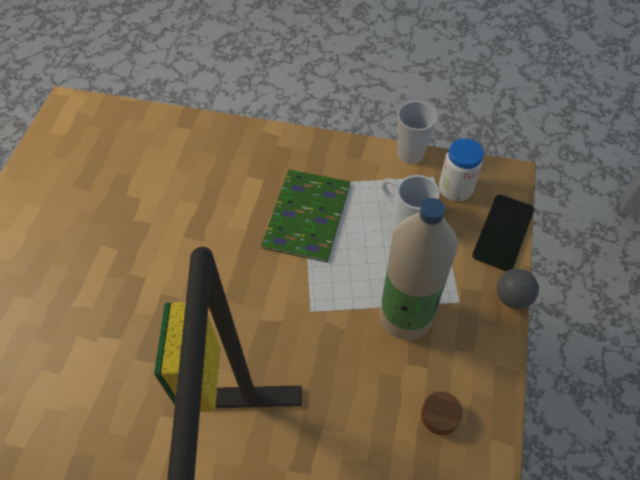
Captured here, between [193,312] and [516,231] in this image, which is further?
[516,231]

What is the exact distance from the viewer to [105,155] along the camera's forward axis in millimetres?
1217

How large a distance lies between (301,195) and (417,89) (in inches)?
62.38

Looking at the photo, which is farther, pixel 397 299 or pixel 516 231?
pixel 516 231

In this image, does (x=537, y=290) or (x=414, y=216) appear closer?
(x=414, y=216)

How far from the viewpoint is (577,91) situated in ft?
8.37

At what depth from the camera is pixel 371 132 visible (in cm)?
244.4

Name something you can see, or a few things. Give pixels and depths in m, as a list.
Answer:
- jar (461, 169): 1.069 m
- bottle (417, 271): 0.811 m

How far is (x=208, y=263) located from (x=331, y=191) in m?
0.60

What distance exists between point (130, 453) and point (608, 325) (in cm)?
162.5

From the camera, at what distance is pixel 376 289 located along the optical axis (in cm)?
105.1

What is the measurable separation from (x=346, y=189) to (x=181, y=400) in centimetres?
70.6

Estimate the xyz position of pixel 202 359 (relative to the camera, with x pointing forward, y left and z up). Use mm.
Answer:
(529, 101, -103)

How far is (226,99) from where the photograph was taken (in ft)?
8.37

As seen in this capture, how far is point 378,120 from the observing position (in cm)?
247.8

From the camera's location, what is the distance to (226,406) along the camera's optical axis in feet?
3.08

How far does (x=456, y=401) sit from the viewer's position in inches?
36.14

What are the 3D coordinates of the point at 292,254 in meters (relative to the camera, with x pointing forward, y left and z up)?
(1.088, 0.049, -0.026)
